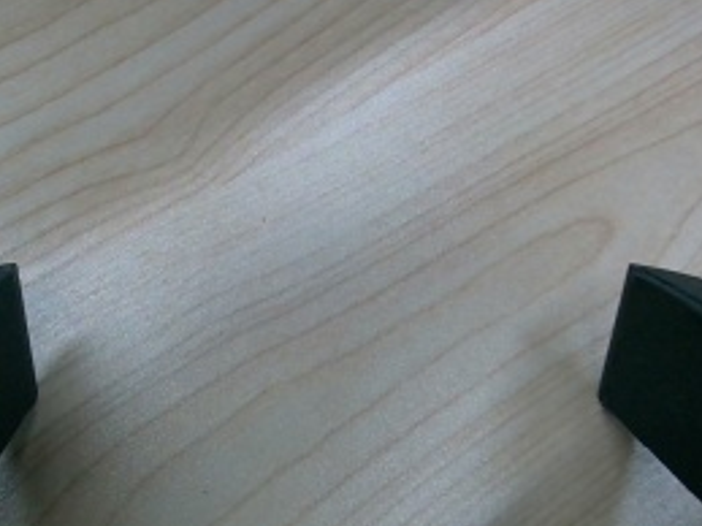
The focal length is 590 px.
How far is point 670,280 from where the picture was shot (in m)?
0.086

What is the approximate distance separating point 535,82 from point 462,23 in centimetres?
2.4

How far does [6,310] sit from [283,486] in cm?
5.3

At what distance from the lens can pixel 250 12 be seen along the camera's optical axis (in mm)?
148

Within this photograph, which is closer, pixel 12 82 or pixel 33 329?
pixel 33 329

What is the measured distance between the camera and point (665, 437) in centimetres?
8.7

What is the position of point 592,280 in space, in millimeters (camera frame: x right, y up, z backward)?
(48, -4, -126)

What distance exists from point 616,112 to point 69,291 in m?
0.130

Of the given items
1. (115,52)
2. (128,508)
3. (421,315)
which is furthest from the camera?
(115,52)

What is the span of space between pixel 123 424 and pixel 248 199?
0.052m

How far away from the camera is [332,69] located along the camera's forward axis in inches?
5.62

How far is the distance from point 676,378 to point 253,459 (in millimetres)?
64

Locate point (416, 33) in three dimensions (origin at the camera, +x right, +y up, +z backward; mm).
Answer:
(15, 57, -152)

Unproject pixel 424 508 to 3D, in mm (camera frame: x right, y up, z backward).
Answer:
(12, -41, -100)

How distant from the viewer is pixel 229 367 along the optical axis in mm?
105

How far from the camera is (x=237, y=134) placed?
0.130m

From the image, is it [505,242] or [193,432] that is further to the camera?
[505,242]

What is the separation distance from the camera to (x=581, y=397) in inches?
4.47

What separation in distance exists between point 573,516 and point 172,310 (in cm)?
7.9

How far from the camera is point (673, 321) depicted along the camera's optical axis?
3.30 inches

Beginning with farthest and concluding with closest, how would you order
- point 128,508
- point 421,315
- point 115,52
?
point 115,52, point 421,315, point 128,508

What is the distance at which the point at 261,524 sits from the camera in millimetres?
94
